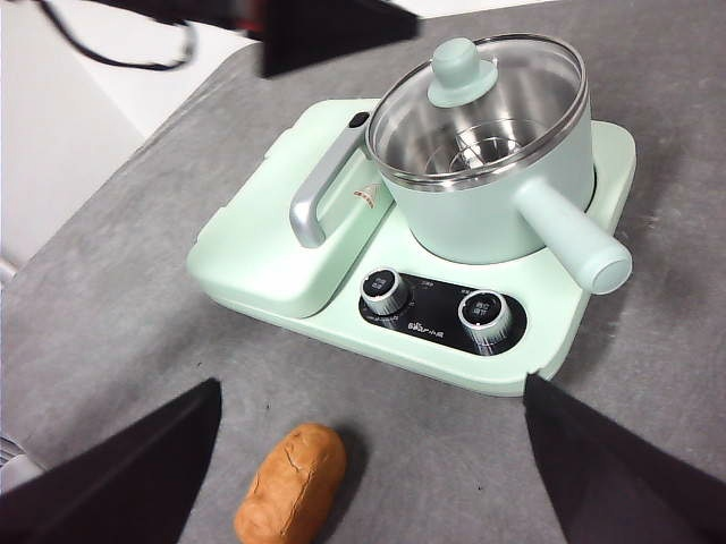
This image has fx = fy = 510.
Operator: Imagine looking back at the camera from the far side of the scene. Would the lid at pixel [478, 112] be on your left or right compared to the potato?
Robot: left
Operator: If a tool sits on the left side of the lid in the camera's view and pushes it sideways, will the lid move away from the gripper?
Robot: yes
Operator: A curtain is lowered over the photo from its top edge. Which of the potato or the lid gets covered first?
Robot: the lid
